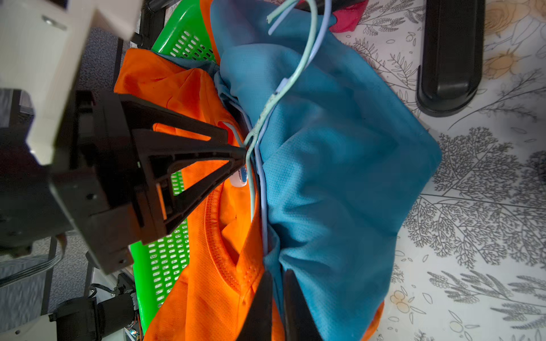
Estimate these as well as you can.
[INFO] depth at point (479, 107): 16.1 centimetres
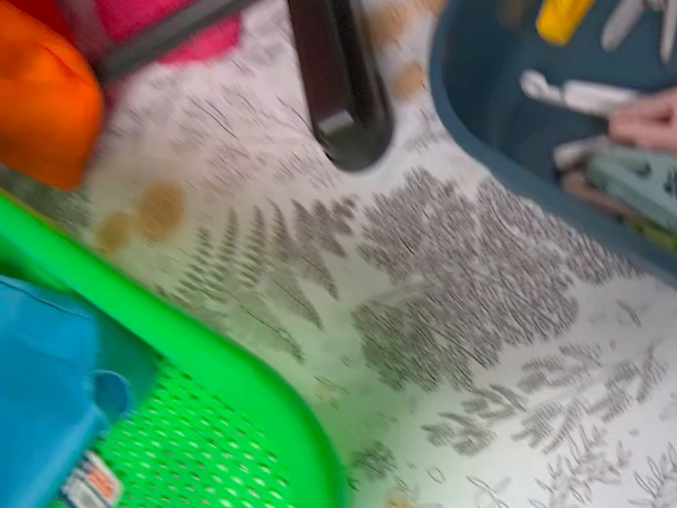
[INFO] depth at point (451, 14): 20.5 centimetres
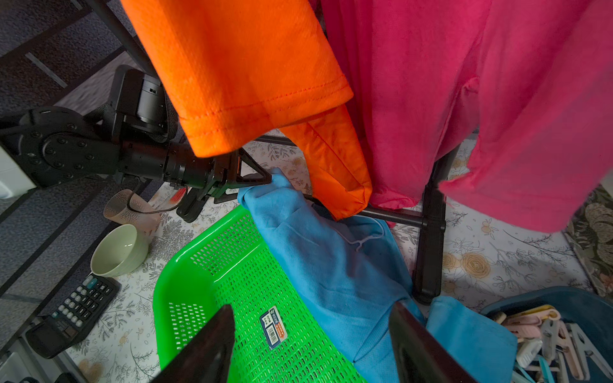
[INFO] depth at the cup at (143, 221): 55.8 centimetres
